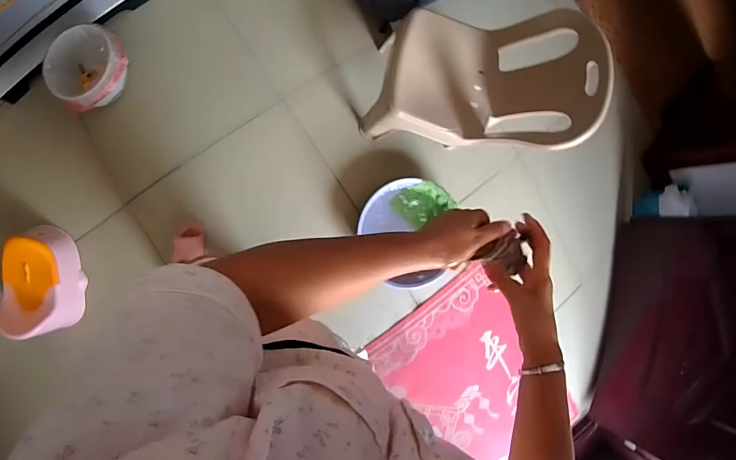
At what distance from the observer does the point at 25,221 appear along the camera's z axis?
1.214 m

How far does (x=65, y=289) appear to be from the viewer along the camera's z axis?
1021 mm

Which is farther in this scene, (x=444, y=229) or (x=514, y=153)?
(x=514, y=153)

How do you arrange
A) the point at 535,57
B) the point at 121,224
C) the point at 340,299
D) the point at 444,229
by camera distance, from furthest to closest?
the point at 121,224, the point at 535,57, the point at 444,229, the point at 340,299

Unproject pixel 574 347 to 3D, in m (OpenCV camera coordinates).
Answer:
(0.928, 0.535, 1.653)

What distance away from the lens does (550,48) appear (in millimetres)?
895

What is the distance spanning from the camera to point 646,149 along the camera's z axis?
162.0 centimetres

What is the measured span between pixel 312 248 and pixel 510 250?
0.265 metres

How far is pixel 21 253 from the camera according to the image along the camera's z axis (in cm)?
96.0

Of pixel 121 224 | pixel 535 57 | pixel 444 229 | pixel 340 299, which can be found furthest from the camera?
pixel 121 224

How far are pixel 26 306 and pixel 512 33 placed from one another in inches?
64.69

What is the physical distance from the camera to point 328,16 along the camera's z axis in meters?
1.209

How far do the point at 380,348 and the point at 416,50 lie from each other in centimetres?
95.4

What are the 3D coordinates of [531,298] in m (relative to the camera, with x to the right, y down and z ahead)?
(0.192, 0.082, 0.461)

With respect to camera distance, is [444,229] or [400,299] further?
[400,299]

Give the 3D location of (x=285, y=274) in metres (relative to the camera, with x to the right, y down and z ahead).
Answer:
(-0.067, 0.037, 0.340)

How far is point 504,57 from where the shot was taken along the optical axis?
1042 millimetres

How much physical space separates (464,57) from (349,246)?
34.99 inches

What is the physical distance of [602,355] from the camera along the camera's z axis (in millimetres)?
1670

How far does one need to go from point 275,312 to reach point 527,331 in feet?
0.955

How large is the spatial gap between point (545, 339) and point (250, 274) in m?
0.341

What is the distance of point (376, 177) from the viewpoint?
132.8 centimetres

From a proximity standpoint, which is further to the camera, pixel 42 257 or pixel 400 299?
pixel 400 299
